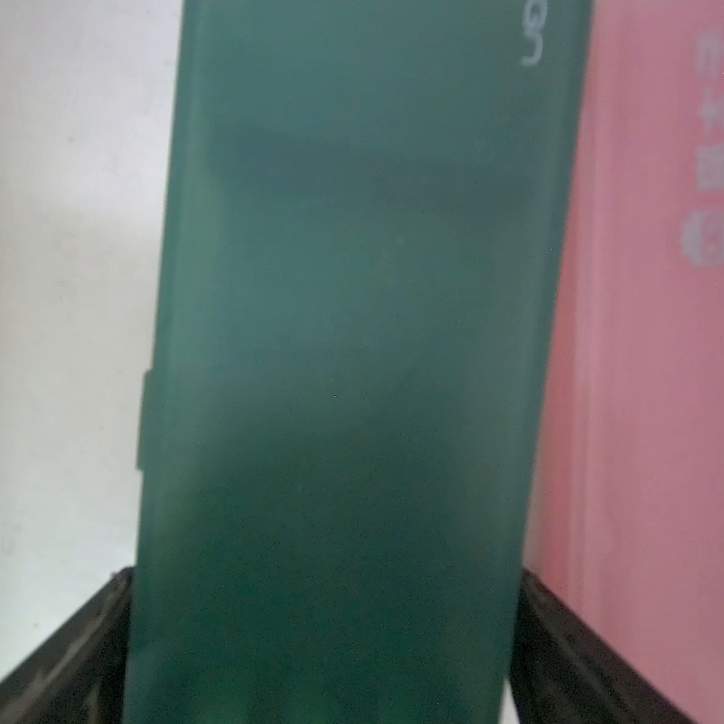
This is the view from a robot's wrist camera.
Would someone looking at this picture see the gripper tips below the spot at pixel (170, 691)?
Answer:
no
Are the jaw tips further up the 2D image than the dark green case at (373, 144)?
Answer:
no
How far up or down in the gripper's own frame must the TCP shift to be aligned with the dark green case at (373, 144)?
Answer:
up: 3.4 in
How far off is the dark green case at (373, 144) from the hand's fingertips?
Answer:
3.6 in
